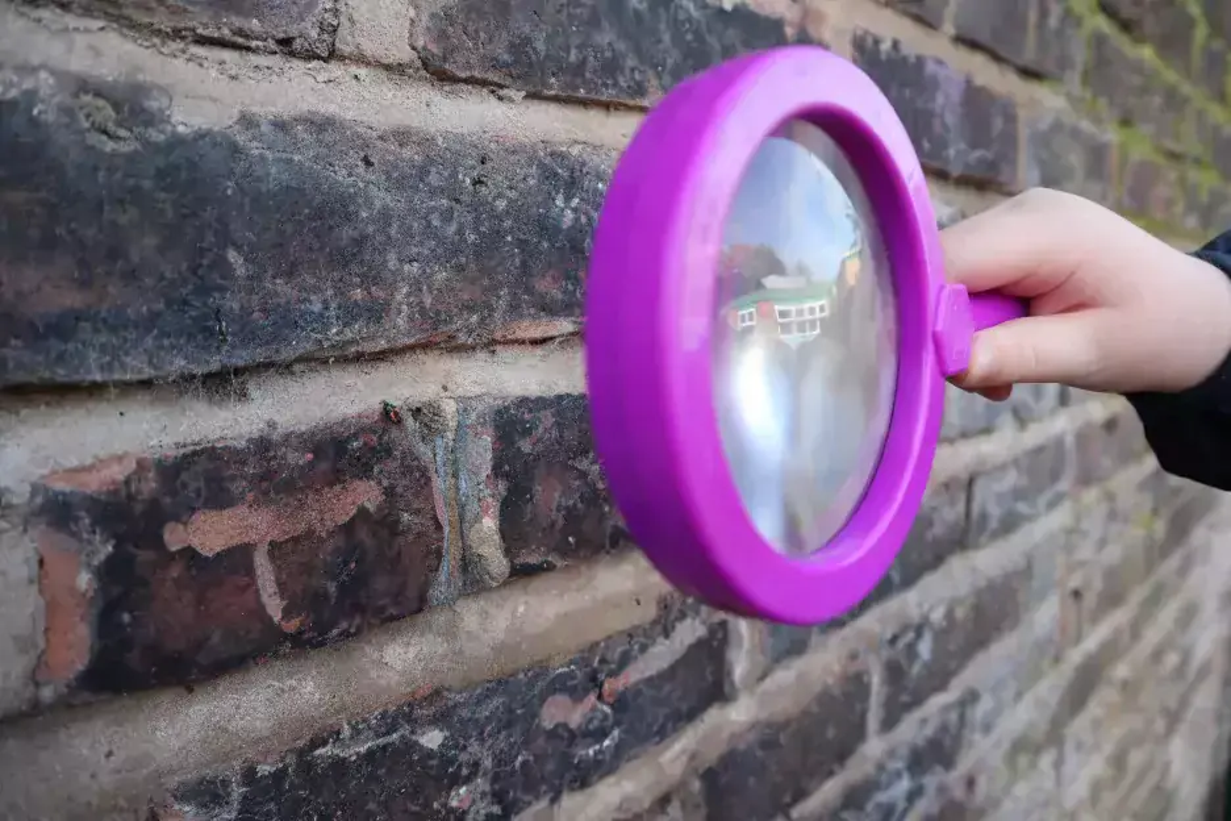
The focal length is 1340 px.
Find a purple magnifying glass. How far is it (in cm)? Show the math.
Position in the image: (771, 334)
Opposite edges: (771, 619), (775, 50)
Apparent span = √((775 - 771)² + (619 - 50)²) = 569 px
Actual span ≈ 11.6 cm
Distance = focal length · actual span / apparent span = 1340 · 11.6 / 569 = 27.3 cm
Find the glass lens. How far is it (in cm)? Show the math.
Position in the image: (804, 338)
Opposite edges: (800, 121), (804, 551)
Apparent span = √((804 - 800)² + (551 - 121)²) = 430 px
Actual span ≈ 9.4 cm
Distance = focal length · actual span / apparent span = 1340 · 9.4 / 430 = 29.3 cm
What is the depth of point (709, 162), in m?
0.241
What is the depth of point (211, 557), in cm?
27.3
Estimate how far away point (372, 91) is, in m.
0.295
